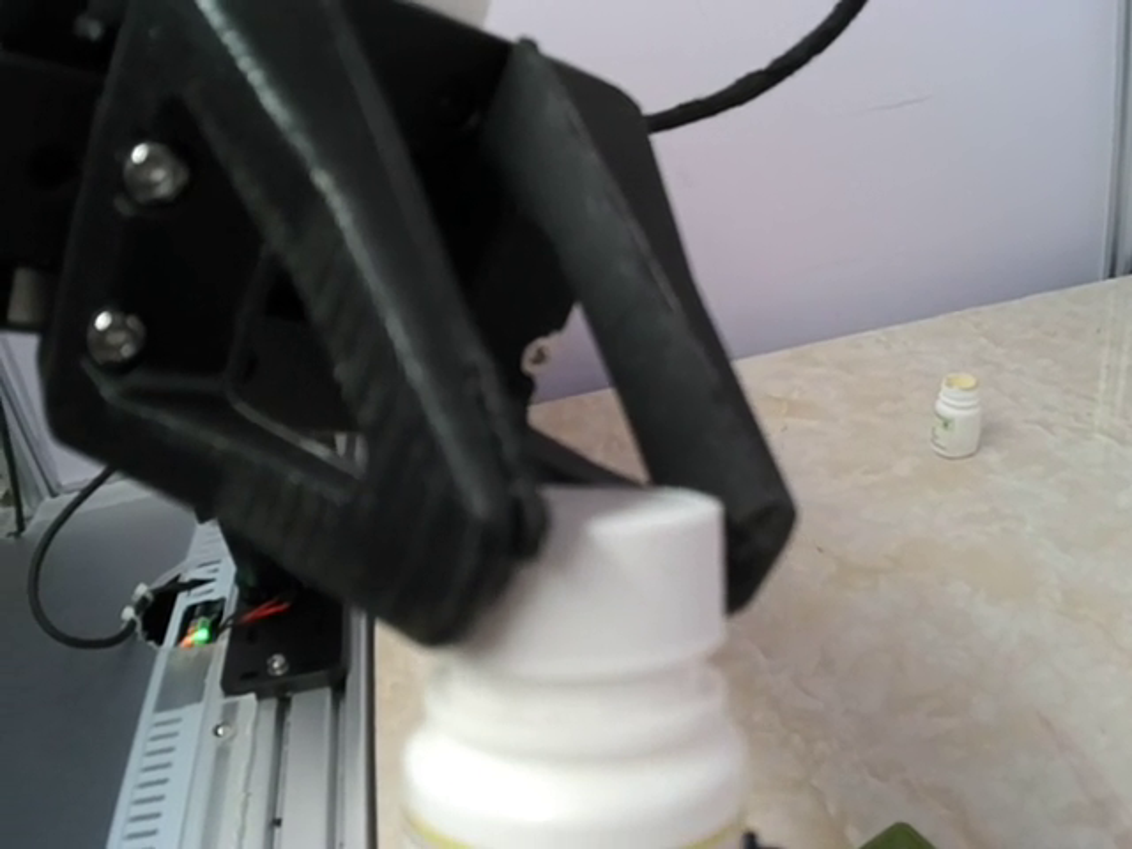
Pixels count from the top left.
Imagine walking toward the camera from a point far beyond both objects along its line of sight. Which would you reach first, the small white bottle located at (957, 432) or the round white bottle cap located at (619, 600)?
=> the small white bottle
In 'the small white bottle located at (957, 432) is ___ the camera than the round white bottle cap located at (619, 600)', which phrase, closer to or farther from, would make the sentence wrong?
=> closer to
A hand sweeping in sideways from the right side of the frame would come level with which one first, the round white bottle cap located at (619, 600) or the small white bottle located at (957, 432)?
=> the small white bottle
